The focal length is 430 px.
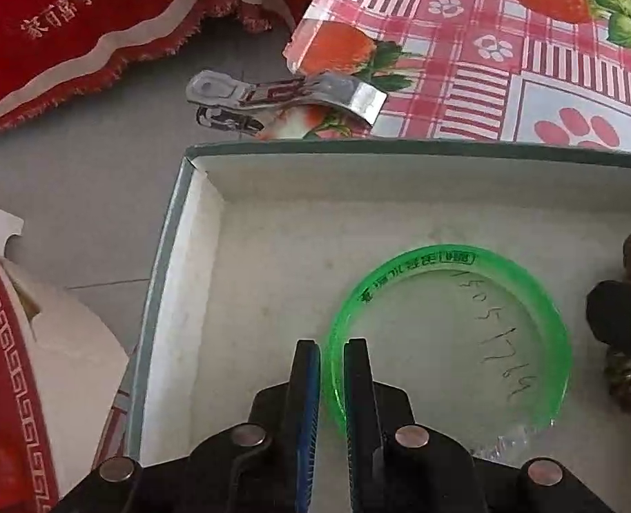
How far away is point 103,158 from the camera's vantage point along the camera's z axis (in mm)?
906

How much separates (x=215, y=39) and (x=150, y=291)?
100.7 centimetres

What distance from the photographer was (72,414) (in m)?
0.412

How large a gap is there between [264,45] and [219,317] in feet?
3.022

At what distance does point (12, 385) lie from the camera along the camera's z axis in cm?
38.7

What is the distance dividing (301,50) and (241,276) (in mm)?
111

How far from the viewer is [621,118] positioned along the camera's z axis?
152 millimetres

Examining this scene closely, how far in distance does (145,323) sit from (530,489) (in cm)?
11.2

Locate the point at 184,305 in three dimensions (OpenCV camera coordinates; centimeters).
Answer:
(-4.5, 1.7, 14.1)

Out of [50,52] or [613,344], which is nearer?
[613,344]

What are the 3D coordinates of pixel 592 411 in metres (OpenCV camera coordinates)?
(0.092, 0.053, 0.114)

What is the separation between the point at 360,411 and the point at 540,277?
8.4 cm

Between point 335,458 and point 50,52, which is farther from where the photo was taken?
point 50,52

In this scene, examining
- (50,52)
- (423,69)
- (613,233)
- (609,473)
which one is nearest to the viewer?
(609,473)

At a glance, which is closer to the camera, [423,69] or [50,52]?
[423,69]

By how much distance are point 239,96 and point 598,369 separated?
20.3cm

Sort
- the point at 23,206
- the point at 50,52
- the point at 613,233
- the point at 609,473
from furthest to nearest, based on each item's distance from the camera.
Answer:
the point at 23,206
the point at 50,52
the point at 613,233
the point at 609,473

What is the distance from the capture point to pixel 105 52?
801mm

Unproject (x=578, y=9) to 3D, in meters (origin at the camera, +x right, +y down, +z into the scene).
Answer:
(0.147, -0.139, 0.176)

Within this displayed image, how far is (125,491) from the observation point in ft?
0.215

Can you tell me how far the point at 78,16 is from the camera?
0.701 m

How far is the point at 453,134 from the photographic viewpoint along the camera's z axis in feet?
0.538

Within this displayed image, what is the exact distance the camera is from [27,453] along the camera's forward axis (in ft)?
1.170
